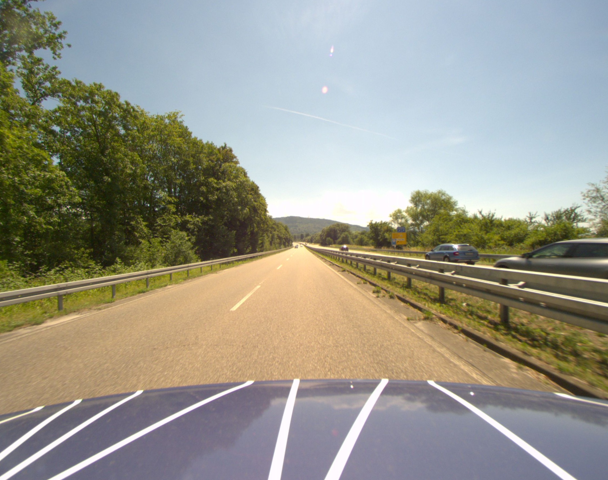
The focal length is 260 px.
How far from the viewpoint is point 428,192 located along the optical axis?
164 feet

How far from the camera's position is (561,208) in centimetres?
2346

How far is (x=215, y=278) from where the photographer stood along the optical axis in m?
14.6

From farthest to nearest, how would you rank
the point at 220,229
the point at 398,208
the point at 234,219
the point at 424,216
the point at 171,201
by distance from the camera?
the point at 398,208 → the point at 424,216 → the point at 234,219 → the point at 220,229 → the point at 171,201

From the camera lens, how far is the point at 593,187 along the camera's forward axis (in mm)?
17141

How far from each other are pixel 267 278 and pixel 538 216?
27.5 m

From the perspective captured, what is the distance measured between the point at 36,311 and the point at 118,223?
55.4 feet

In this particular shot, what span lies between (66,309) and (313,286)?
27.2ft

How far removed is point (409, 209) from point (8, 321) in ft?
193

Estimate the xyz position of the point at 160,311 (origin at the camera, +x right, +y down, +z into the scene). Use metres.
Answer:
(-4.04, 2.00, 7.14)

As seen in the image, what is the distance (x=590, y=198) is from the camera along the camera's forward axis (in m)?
17.1

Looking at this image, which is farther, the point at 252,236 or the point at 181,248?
the point at 252,236

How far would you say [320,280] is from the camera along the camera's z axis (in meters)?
12.2

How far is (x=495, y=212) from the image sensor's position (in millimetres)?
26712

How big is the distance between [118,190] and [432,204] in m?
45.8

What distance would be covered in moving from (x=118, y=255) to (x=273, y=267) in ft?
38.4

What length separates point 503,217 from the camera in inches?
1077

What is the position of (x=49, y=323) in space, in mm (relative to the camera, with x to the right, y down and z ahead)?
(-6123, 2015, 6036)

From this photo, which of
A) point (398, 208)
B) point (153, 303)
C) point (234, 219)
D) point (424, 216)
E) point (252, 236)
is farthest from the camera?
point (398, 208)

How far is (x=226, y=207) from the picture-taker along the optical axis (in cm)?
2997

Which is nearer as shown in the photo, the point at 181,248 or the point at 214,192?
the point at 181,248

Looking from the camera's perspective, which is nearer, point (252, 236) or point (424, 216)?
point (252, 236)

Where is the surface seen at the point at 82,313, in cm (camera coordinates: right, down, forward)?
(-603, 201, 687)
